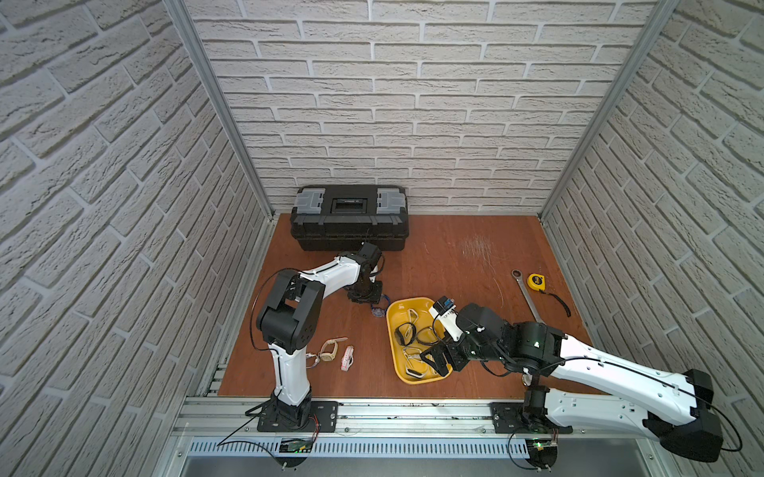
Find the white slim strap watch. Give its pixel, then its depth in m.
(413, 316), 0.911 m
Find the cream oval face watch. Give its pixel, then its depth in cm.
(410, 372), 81.4 cm
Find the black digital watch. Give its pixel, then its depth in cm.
(404, 333), 88.6 cm
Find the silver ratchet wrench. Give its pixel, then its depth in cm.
(517, 274), 104.1 cm
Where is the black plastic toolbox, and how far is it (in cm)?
(323, 218), 97.7 cm
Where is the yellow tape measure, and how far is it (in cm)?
(536, 282), 99.6 cm
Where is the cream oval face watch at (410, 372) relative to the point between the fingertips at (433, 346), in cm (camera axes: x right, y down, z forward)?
-5.1, 11.3, 10.9
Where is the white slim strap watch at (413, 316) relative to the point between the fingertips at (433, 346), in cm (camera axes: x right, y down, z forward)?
-3.4, -2.0, 20.5
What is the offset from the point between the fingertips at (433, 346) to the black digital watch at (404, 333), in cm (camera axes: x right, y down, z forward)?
-6.3, 2.5, 18.1
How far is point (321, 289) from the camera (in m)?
0.523
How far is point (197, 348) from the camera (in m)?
0.825
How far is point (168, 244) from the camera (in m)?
0.703
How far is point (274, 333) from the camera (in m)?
0.517
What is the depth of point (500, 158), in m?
1.075
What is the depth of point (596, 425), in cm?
56.8
